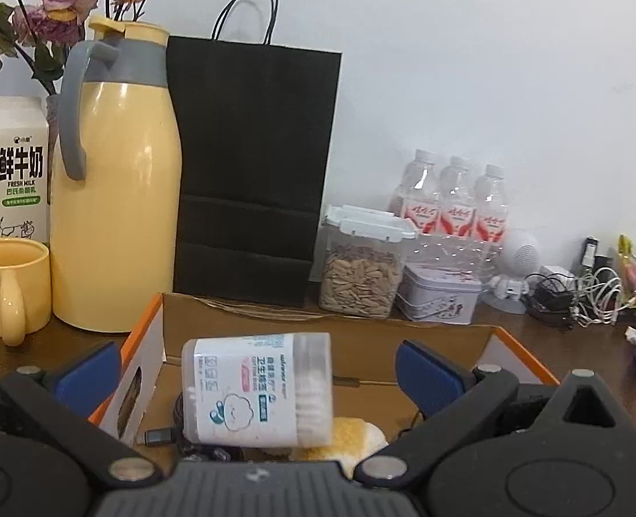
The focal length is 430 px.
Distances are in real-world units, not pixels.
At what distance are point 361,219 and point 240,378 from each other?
36.3cm

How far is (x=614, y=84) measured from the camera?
66.9 centimetres

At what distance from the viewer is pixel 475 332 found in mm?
410

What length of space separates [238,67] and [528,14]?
532 millimetres

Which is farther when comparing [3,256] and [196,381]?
[3,256]

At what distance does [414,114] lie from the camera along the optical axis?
2.097ft

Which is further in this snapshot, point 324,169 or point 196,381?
point 324,169

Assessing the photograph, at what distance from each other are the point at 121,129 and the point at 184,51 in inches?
7.40

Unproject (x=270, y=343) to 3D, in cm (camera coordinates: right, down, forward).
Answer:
(-2.6, 4.7, 23.2)

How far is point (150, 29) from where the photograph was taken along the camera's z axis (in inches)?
14.07

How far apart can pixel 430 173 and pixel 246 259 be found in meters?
0.314

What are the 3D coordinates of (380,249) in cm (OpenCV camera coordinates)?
(8.0, -1.1, 54.9)

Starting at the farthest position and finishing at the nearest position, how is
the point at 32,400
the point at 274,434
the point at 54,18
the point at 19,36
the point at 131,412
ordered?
1. the point at 19,36
2. the point at 54,18
3. the point at 131,412
4. the point at 274,434
5. the point at 32,400

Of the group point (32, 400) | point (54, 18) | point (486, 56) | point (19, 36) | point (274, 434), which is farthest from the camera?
point (486, 56)

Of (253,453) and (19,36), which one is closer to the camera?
(253,453)

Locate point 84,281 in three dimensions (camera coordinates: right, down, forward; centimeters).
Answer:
(-22.7, 2.5, 37.9)

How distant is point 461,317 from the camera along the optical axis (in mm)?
599

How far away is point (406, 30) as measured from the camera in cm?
59.9

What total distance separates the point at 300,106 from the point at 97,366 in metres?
0.450

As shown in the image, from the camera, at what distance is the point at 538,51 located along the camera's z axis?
634mm

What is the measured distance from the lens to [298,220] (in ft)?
1.776

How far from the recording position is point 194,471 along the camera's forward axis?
5.8 cm

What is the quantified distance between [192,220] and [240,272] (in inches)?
3.57
